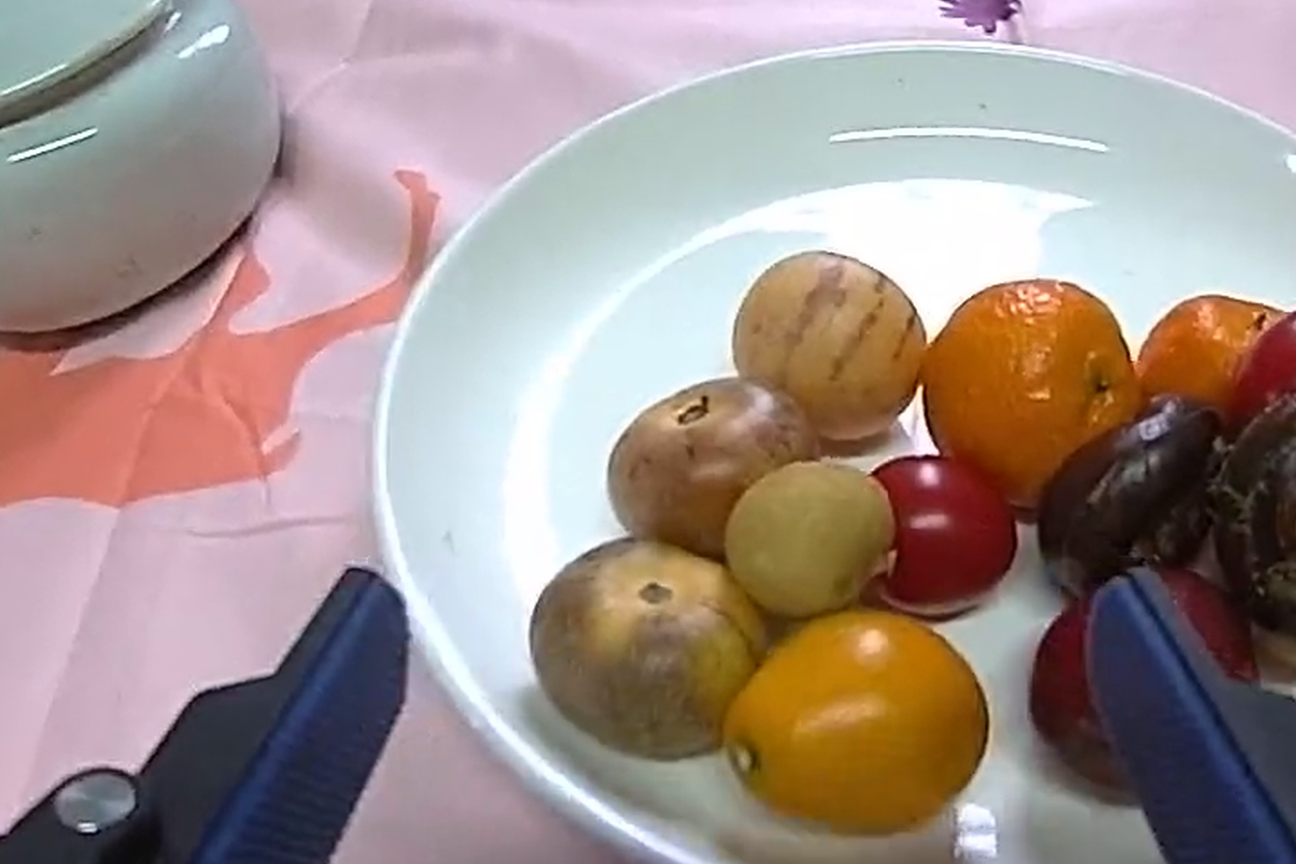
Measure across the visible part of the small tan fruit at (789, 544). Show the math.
Actual size ~ 2.9 cm
Edges: (727, 562), (892, 515)
Apparent size = sqrt((892 - 727)**2 + (562 - 515)**2) = 172 px
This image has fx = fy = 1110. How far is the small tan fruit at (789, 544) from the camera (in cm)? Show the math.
Depth = focal length * actual size / apparent size = 1110 * 2.9 / 172 = 18.7 cm
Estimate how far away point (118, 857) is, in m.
0.065
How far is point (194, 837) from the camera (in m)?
0.070
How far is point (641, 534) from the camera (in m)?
0.206
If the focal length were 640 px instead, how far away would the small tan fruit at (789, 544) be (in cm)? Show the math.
Depth = focal length * actual size / apparent size = 640 * 2.9 / 172 = 10.8 cm
